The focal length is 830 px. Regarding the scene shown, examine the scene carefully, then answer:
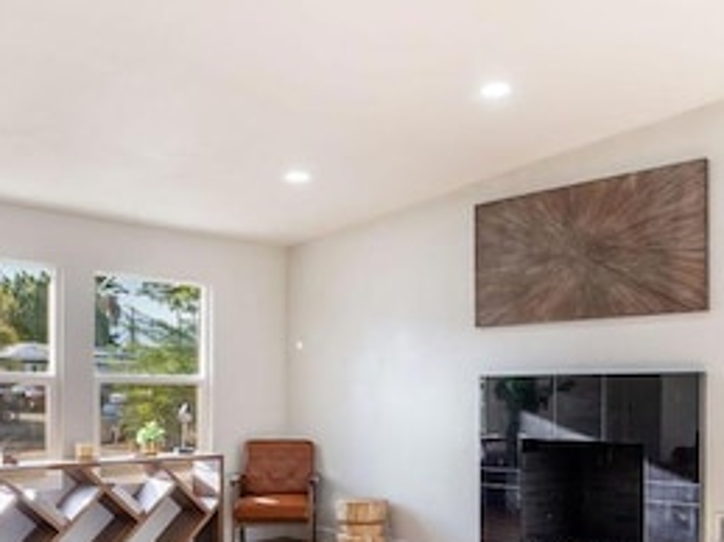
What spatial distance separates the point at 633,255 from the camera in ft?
14.8

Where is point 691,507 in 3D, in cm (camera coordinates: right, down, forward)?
(171, 122, 402)

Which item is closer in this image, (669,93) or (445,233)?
(669,93)

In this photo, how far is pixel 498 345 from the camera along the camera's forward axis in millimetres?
5220

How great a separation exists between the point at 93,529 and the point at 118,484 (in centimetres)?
33

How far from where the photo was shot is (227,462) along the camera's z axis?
6.44 m

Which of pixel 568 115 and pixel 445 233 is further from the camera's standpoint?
pixel 445 233

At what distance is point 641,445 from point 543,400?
2.26 ft

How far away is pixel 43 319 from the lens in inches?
230

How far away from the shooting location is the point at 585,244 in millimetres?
4753

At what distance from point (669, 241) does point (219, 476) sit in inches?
142

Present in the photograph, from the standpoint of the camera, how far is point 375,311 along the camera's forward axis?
6138 millimetres

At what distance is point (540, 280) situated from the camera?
4964 mm

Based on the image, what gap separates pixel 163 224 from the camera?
6.27 m

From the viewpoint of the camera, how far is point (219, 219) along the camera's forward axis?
6.15 meters

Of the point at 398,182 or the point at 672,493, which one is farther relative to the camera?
the point at 398,182

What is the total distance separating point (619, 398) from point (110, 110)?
2.94 m

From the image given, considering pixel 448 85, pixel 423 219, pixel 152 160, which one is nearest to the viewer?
pixel 448 85

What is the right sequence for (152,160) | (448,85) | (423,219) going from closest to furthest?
(448,85) < (152,160) < (423,219)

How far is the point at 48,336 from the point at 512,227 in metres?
3.12

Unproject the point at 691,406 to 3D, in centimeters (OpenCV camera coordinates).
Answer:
(172, 70, 410)

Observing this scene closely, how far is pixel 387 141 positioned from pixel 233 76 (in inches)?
41.5

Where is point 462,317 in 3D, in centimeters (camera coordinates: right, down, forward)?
(68, 32, 549)
